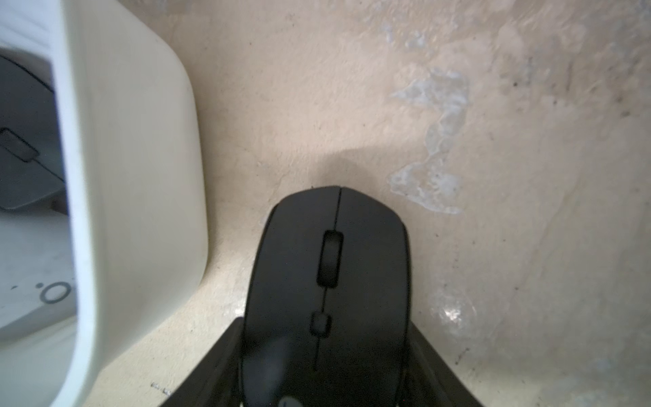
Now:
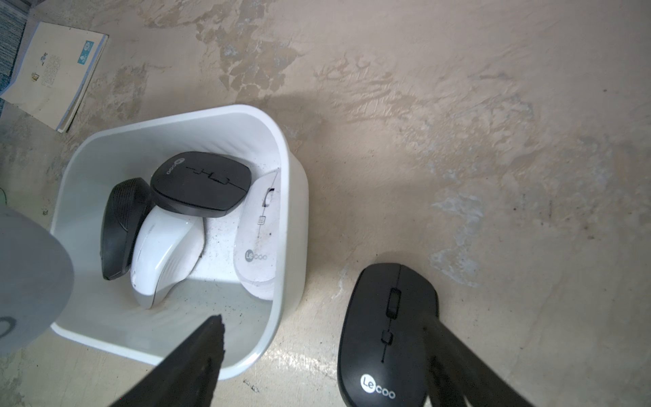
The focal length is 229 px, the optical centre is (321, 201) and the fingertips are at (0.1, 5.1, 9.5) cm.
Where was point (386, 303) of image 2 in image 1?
[316, 260]
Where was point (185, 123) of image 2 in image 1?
out of view
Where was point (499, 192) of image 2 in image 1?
[493, 59]
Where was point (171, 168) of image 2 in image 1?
out of view
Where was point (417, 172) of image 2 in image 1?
[365, 44]
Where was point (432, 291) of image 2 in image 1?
[398, 227]
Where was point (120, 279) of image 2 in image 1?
out of view
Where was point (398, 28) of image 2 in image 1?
out of view
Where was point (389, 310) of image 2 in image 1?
[323, 273]
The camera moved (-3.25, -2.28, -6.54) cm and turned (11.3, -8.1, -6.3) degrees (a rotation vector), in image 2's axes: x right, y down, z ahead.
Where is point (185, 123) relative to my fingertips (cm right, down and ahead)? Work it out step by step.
Match in image 1: out of view, so can't triangulate
Estimated depth ≈ 18.6 cm
Right of the camera ≈ -11.1 cm
Down from the camera ≈ -5.9 cm
From the fingertips = (right, down, depth) − fingertips = (-11.1, -5.9, 18.6) − (0.1, 5.1, 9.5) = (-11.2, -11.0, 9.1) cm
Between the fingers? no
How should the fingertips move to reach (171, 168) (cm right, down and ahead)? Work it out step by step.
Match in image 1: out of view, so can't triangulate
Estimated depth ≈ 21.0 cm
Right of the camera ≈ -13.8 cm
Down from the camera ≈ -2.8 cm
From the fingertips = (right, down, depth) − fingertips = (-13.8, -2.8, 21.0) − (0.1, 5.1, 9.5) = (-13.9, -7.9, 11.5) cm
Between the fingers? no
